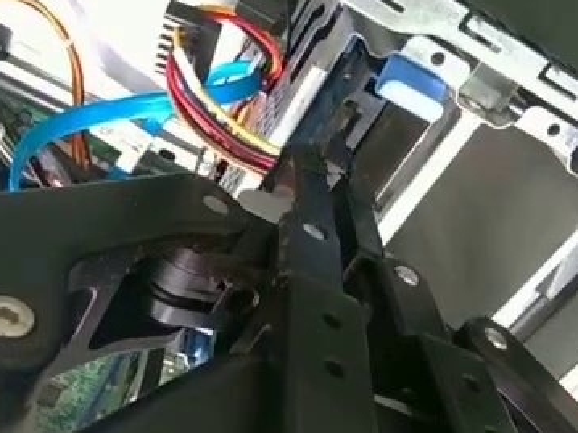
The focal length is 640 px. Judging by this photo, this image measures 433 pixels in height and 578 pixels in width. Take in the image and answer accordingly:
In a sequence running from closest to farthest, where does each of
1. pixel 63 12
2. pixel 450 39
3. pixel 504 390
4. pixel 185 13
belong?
pixel 504 390, pixel 450 39, pixel 185 13, pixel 63 12

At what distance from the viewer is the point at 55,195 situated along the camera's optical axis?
0.302 feet

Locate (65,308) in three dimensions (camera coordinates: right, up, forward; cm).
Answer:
(-2.7, -1.1, 7.6)

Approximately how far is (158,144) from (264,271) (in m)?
0.23

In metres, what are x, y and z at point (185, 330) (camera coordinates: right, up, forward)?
(-0.019, -0.021, 0.118)

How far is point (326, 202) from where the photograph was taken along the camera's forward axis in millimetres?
137

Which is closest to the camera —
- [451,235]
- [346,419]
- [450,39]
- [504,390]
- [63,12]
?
[346,419]

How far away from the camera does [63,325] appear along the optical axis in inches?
2.88

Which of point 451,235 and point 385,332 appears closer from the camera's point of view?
point 385,332

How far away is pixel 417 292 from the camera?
0.12 m

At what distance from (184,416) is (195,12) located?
0.420ft

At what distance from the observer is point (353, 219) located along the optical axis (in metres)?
0.14

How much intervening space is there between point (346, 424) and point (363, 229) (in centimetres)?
7.0

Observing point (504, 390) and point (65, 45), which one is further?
point (65, 45)

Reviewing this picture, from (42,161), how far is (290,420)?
22.1 centimetres

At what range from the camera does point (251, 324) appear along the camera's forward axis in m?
0.10

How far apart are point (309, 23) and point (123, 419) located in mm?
172

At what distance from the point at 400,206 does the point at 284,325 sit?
0.10 meters

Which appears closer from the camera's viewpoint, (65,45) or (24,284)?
(24,284)

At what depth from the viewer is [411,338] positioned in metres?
0.10

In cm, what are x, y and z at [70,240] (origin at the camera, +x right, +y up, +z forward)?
(-3.0, -0.3, 8.6)

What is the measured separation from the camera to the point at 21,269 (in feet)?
0.25

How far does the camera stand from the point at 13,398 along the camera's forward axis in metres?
0.07
